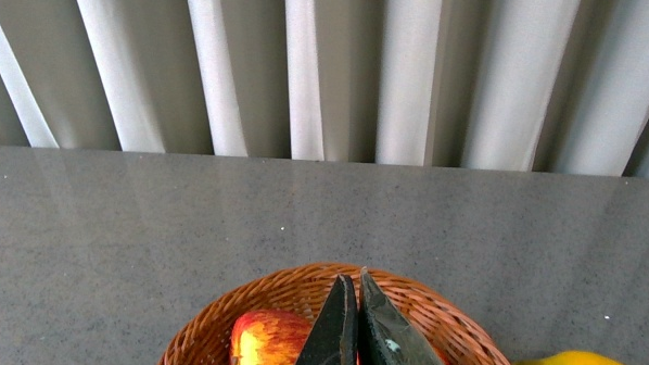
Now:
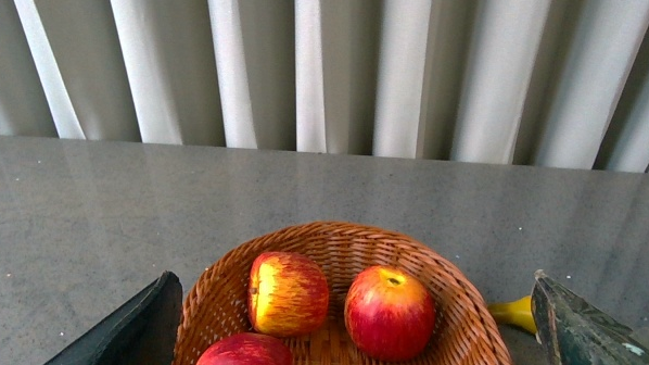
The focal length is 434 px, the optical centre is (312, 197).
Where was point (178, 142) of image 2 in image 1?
[160, 150]
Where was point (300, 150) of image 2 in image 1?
[295, 158]
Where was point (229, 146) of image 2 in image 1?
[217, 153]
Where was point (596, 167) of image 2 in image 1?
[627, 174]
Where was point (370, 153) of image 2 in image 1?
[373, 160]
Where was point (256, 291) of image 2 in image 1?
[238, 363]
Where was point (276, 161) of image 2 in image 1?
[268, 171]
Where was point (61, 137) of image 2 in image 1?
[32, 146]
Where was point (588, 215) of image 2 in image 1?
[623, 235]
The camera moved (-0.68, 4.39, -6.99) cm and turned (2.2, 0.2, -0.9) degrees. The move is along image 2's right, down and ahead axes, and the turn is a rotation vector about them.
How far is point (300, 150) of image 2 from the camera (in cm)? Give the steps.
Match in image 1: (295, 158)
Lens distortion: small
Without the rotation = (295, 158) rotated by (-2.2, -0.2, 0.9) degrees = (294, 174)
Parallax in y = 174 - 150 = 24 px
Pixels from centre = 174 - 197 = -23 px
Depth = (focal length · move down - pixels from centre · move ahead) / parallax = (434 · 4.39 - (-23) · (-6.99)) / 24 = (1905.26 - 160.77) / 24 = 1744.49 / 24 = 72.7 cm
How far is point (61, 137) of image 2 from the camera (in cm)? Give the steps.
Match in image 1: (32, 146)
Lens distortion: small
Without the rotation = (32, 146) rotated by (-2.2, -0.2, 0.9) degrees = (32, 158)
Parallax in x = 32 - 61 = -29 px
Pixels from centre = 32 - 312 = -280 px
Depth = (focal length · move right - pixels from centre · move ahead) / parallax = (434 · (-0.68) - (-280) · (-6.99)) / (-29) = (-295.12 - 1957.2) / (-29) = -2252.32 / (-29) = 77.7 cm
